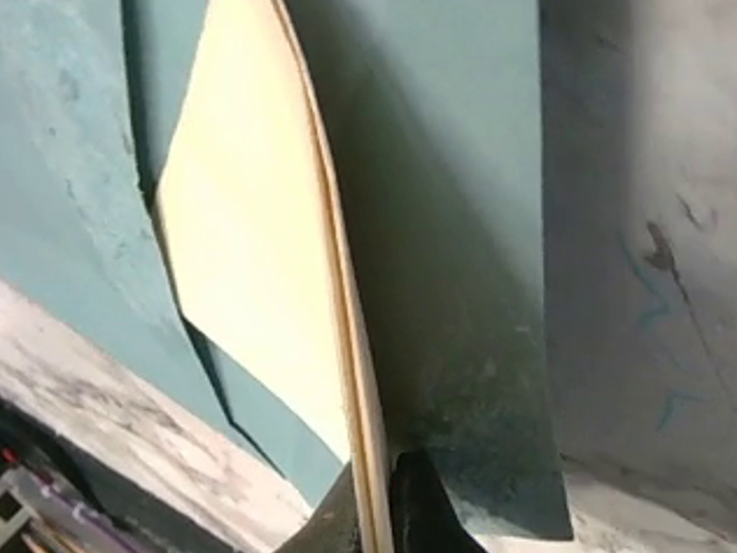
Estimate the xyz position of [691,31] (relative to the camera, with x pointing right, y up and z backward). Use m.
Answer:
(0.025, 0.019, -0.071)

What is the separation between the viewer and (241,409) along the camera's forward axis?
0.208 m

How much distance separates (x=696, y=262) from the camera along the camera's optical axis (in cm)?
8.8

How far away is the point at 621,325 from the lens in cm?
10.3

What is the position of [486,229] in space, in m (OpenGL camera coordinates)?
(0.013, 0.005, -0.100)

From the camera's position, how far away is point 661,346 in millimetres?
101

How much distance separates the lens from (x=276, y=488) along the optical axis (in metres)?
0.261

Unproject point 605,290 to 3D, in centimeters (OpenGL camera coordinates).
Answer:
(2.6, -0.2, -10.0)

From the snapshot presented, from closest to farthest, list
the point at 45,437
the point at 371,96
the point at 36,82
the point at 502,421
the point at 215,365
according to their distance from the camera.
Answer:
the point at 371,96, the point at 502,421, the point at 36,82, the point at 215,365, the point at 45,437

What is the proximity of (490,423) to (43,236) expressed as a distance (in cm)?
12.6

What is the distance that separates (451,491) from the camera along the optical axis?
0.145 m

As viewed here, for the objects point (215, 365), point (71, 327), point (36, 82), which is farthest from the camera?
point (71, 327)

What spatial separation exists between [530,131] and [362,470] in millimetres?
47

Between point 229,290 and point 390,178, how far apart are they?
0.196 feet

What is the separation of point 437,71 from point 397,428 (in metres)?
0.070

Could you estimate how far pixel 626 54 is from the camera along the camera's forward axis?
76 mm

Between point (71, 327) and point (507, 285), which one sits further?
point (71, 327)

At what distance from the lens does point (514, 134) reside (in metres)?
0.087

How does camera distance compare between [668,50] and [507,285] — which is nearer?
[668,50]

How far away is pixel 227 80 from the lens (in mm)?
115

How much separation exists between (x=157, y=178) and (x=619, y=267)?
0.081 metres

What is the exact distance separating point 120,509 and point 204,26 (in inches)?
17.88

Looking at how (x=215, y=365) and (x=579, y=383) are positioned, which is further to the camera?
(x=215, y=365)
